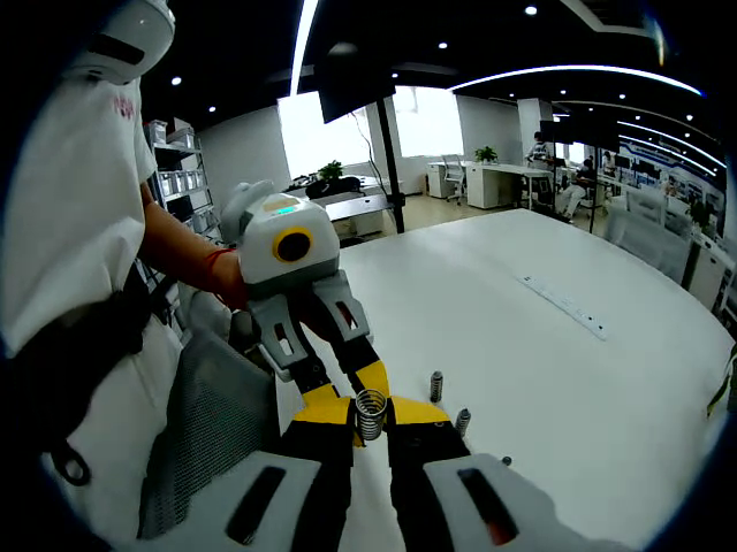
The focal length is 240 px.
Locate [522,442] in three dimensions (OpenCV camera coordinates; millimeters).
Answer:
(187, 196, 214)

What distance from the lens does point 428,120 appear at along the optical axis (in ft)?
13.71

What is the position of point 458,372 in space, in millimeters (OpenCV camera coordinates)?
(131, 132, 338)

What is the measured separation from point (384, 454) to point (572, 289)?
54.5 centimetres

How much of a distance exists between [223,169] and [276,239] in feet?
15.95

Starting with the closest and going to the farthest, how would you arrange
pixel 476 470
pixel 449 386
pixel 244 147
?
pixel 476 470, pixel 449 386, pixel 244 147

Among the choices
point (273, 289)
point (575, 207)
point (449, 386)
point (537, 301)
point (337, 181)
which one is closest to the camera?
point (273, 289)

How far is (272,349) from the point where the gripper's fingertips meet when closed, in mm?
79

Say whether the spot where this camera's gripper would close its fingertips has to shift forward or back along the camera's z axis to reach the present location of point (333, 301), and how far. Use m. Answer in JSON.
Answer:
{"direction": "forward", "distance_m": 0.059}

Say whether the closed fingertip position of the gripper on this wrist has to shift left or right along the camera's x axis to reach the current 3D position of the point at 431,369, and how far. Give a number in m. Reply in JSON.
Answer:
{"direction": "right", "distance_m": 0.086}

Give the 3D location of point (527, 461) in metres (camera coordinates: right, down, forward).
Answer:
(0.186, 0.212, 0.188)

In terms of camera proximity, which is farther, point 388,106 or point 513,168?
point 388,106

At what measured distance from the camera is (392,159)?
0.93 m

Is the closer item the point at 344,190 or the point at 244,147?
the point at 344,190

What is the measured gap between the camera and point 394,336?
17.02 inches

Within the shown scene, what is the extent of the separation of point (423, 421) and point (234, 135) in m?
5.04

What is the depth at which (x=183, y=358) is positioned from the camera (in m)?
0.24

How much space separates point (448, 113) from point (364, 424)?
585.1cm

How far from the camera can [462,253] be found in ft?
2.22

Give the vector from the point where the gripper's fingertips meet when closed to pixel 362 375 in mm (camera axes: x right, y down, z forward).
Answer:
(-11, -2, 27)

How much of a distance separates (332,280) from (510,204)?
4359 mm

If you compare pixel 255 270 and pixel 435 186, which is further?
pixel 435 186

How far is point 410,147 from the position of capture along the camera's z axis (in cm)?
440.0

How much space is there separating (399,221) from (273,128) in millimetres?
4032

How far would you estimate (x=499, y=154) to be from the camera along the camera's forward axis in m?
4.82

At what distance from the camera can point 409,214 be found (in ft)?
12.44

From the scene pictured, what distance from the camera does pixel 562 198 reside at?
2.87 meters
